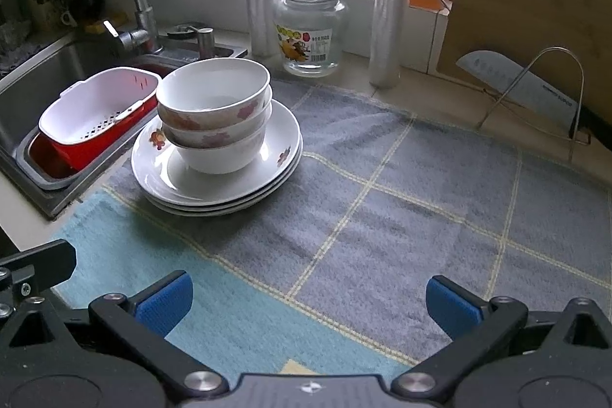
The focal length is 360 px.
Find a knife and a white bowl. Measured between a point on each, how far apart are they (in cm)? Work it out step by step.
Knife: pixel (492, 68), depth ≈ 40.7 cm
White bowl: pixel (232, 158), depth ≈ 33.4 cm
Difference in the image plane ≈ 33.2 cm
Depth difference = 40.7 - 33.4 = 7.3 cm
Distance = sqrt(difference in the image plane^2 + depth difference^2) = sqrt(33.2^2 + 7.3^2) = 34.0 cm
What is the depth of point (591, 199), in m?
0.365
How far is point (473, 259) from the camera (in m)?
0.319
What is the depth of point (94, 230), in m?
0.340
